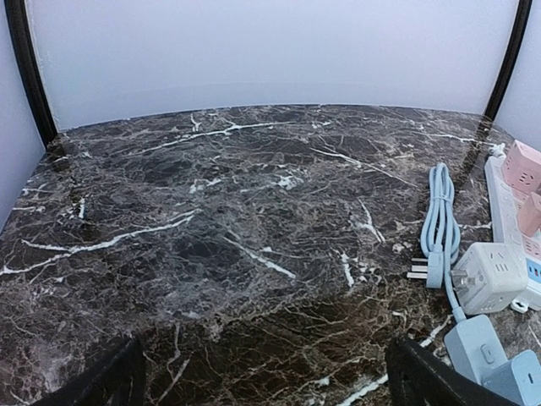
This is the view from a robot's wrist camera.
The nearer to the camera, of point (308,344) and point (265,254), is point (308,344).
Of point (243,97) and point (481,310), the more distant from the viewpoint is point (243,97).
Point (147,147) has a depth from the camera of 42.2 cm.
